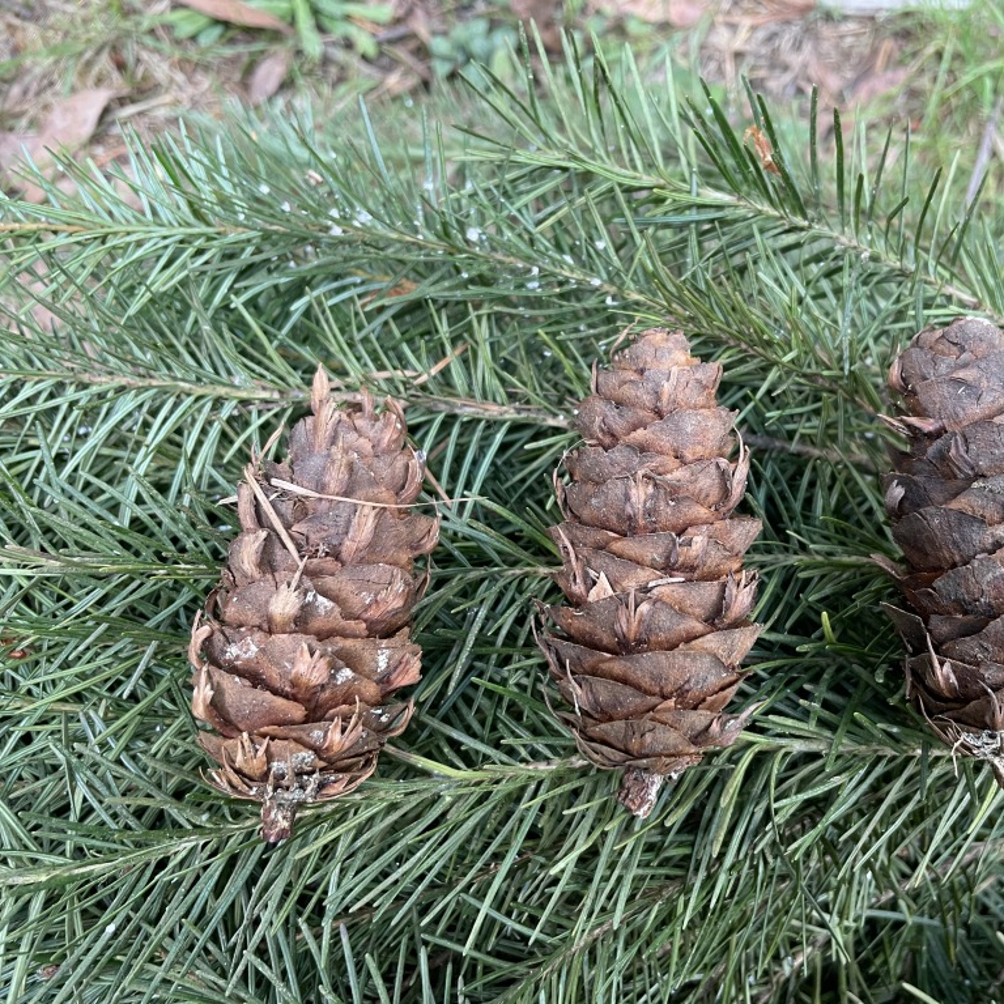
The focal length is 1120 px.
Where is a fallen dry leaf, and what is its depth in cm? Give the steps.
Pixel: (52, 137)
Edges: (11, 175), (109, 90)
Size in the image = √((109 − 11)² + (175 − 90)²) = 130 px
Physical size ≈ 3.1 cm
Distance from the camera = focal length × physical size / size in the image = 1120 × 3.1 / 130 = 26.7 cm
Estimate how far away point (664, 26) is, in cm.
27.8
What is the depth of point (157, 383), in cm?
16.3
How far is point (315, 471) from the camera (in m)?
0.141
